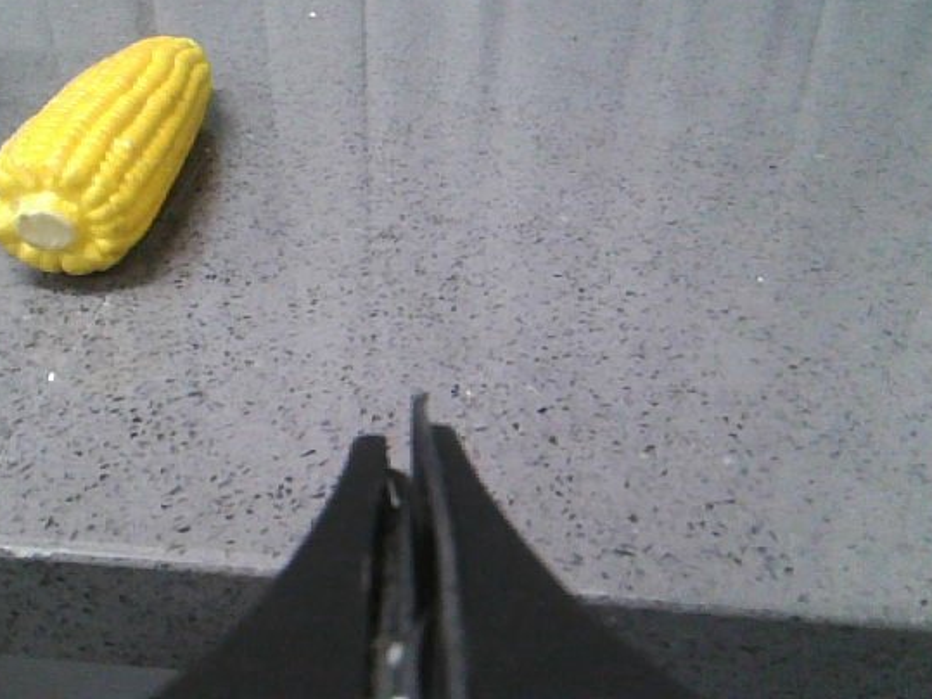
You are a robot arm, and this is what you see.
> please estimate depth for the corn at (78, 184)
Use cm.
25.7 centimetres
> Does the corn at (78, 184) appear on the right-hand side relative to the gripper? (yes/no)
no
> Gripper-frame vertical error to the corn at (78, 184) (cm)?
0.3 centimetres up
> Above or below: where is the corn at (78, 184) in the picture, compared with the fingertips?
above
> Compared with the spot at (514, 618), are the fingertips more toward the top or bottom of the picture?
top
